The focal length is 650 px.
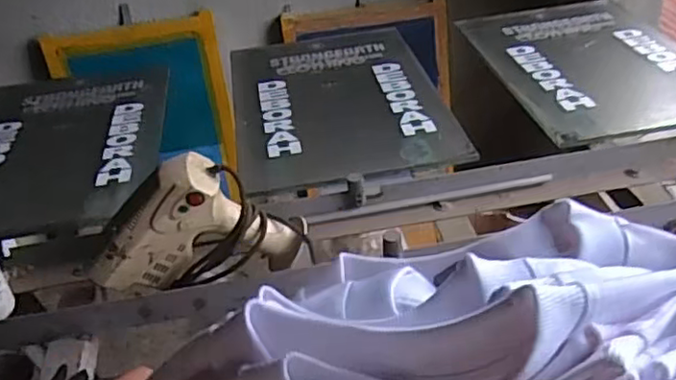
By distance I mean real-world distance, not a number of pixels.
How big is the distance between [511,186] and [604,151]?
6.88 inches

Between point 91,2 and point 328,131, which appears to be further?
point 91,2

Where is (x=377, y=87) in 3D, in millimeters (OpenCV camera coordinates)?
(86, -221, 1411)

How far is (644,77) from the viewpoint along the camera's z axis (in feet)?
4.50

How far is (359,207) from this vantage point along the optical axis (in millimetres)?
1014

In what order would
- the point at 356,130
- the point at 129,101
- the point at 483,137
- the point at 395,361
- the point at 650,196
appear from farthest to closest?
the point at 483,137 > the point at 129,101 > the point at 356,130 > the point at 650,196 > the point at 395,361

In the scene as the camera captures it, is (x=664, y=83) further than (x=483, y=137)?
No

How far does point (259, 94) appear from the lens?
4.709 ft

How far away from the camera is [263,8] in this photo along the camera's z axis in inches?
93.59

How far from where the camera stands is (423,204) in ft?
3.37

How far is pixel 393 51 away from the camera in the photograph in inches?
61.63

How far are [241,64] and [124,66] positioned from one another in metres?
0.92

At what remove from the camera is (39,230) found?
1.08 m

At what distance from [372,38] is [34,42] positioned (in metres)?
1.31

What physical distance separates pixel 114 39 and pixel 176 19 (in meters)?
0.23

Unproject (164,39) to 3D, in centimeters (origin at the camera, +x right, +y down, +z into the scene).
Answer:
(-62.4, -54.1, 234.9)

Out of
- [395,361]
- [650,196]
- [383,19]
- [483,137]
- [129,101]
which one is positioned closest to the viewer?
[395,361]

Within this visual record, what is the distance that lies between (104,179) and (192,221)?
17.35 inches

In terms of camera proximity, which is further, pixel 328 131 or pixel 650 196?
pixel 328 131

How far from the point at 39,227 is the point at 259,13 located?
1489mm

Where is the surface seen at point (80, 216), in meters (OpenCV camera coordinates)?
(-0.441, 0.045, 1.116)

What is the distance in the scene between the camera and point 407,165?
1.15m

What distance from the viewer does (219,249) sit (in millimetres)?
904
